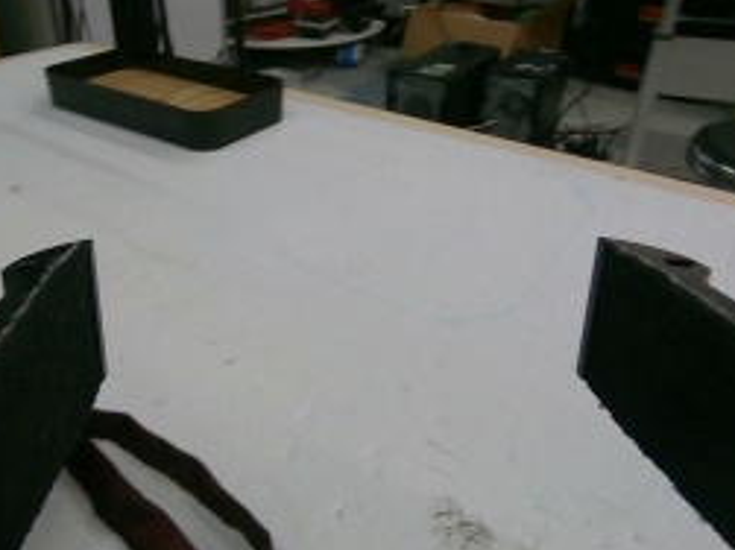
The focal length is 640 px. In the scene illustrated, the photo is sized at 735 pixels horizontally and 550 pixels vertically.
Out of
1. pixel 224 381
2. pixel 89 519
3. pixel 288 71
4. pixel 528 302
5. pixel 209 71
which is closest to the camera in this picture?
pixel 89 519

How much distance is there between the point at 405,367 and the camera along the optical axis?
0.259 meters

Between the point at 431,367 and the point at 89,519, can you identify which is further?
the point at 431,367

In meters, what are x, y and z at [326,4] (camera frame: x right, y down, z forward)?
(-0.207, -1.348, 3.114)

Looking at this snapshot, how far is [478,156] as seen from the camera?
44.8cm

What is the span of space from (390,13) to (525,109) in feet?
5.942

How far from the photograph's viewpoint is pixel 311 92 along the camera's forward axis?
270.5cm

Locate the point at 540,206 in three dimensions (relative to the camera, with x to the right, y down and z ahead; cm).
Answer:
(9.8, -4.0, 38.6)

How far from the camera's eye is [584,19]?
2.779 metres

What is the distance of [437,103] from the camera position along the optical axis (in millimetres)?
1670

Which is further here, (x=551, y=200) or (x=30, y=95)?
(x=30, y=95)

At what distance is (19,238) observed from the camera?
32.4 cm

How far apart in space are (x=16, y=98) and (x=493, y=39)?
7.620 ft

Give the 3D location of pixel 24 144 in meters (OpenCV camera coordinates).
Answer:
(-0.252, -0.096, 0.435)

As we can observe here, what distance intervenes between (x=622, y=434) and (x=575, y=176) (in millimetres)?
226

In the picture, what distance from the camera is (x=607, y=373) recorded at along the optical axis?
105 mm

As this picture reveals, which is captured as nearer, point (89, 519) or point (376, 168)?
point (89, 519)

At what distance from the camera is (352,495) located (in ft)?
0.674

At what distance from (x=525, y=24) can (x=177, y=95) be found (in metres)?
2.298

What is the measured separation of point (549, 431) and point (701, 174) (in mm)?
991

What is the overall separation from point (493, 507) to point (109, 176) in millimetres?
309

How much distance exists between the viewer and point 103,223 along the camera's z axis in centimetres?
34.1

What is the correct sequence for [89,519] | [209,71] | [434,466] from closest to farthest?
[89,519] < [434,466] < [209,71]
